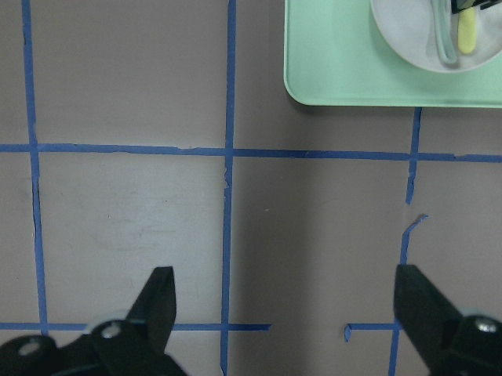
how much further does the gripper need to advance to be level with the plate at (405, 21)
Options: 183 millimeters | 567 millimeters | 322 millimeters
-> 322 millimeters
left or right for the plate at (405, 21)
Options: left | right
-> right
